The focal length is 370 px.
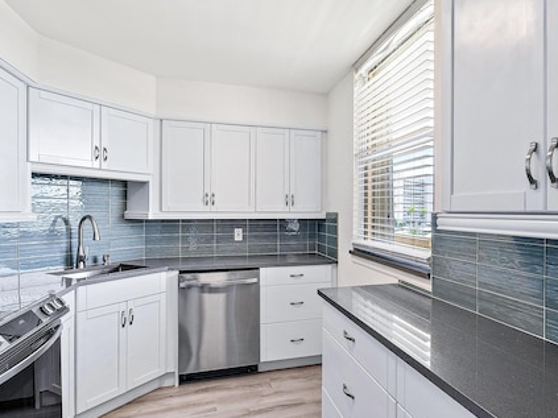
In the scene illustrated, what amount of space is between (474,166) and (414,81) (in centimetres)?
113

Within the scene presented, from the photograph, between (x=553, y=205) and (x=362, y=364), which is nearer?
(x=553, y=205)

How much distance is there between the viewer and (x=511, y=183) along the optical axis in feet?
3.19

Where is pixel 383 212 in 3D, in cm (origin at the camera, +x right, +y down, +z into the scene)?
(74, 3, 252)

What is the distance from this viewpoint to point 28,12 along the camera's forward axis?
2.41 metres

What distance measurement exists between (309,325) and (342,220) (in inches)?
37.7

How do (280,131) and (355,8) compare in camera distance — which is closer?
(355,8)

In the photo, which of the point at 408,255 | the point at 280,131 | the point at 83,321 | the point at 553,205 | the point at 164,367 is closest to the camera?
the point at 553,205

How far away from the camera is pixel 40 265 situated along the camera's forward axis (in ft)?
9.29

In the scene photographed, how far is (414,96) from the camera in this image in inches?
82.6

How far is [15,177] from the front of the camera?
7.97ft

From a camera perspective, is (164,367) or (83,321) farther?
(164,367)

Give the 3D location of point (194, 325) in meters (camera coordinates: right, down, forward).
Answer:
(-0.65, 0.92, 3.01)

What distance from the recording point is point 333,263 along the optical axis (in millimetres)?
3239

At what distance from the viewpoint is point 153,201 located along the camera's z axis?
3.25 meters

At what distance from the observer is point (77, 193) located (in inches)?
123

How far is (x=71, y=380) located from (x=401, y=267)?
2.11 metres

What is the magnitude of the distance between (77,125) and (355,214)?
2105 millimetres

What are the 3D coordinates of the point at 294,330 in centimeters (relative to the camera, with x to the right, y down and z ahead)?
(15, 105, 317)

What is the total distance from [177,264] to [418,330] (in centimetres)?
230

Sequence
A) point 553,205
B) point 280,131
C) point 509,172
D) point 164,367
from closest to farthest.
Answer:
point 553,205 → point 509,172 → point 164,367 → point 280,131

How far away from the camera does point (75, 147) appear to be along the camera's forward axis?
2.81m

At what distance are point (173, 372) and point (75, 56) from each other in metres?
2.41
